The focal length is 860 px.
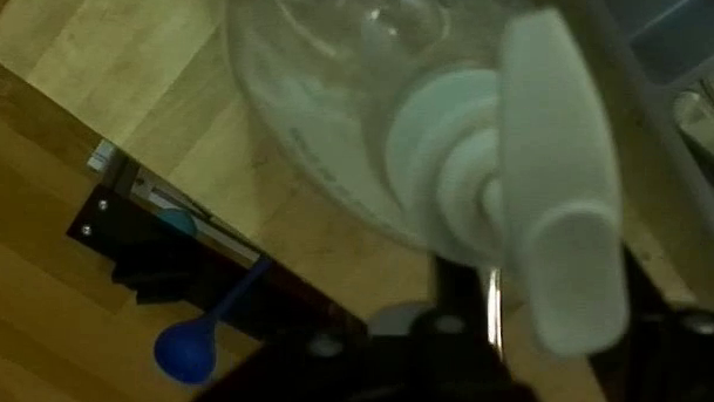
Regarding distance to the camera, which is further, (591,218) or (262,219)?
(262,219)

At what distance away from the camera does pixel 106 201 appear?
107.2 cm

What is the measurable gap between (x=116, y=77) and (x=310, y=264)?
0.390ft

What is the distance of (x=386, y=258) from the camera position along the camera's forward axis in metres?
0.401

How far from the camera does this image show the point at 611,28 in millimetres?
322

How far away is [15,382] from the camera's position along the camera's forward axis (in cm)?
146.9

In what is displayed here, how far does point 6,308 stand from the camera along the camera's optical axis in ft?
4.631

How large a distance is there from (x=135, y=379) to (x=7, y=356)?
0.694ft

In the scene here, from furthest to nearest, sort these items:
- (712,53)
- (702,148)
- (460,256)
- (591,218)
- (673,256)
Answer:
(673,256) → (702,148) → (712,53) → (460,256) → (591,218)

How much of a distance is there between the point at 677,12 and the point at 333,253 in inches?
7.21

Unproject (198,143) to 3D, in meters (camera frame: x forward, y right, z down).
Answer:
(0.369, -0.068, -0.025)

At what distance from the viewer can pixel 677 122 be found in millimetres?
375

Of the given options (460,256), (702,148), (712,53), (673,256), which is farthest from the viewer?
(673,256)

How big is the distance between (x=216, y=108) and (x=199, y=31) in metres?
0.033

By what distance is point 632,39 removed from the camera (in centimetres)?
36.5

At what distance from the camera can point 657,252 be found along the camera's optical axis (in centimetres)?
41.4

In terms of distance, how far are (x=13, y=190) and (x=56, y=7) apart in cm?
107.4

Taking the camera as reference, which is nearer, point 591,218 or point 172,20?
point 591,218

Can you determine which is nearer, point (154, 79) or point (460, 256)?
point (460, 256)

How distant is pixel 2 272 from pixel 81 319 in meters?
0.145

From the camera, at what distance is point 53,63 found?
35.0cm

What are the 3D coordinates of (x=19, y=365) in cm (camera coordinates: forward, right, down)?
(145.5, -56.7, 27.6)

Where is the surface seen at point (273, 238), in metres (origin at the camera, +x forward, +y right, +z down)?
(0.390, -0.038, 0.017)
